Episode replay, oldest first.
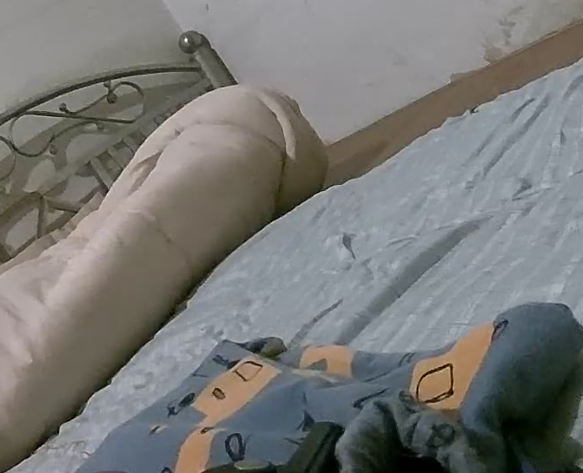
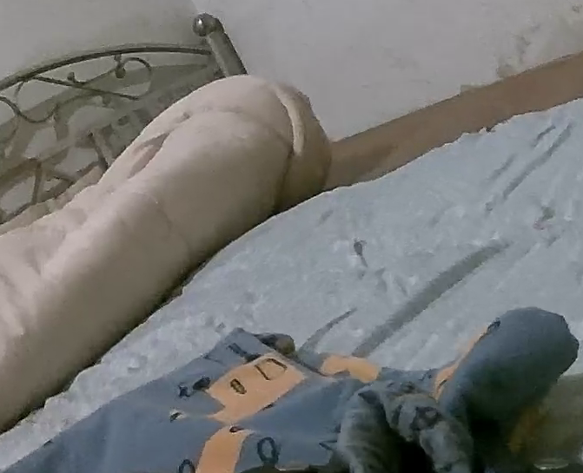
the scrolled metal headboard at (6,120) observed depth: 167.8 cm.
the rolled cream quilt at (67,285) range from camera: 72.7 cm.
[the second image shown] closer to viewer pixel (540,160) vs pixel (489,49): Pixel (540,160).
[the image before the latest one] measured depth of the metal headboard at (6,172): 169.4 cm.
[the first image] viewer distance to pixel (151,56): 204.7 cm.
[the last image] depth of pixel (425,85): 166.9 cm.
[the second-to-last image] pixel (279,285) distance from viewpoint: 55.1 cm.
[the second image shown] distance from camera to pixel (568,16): 130.0 cm.
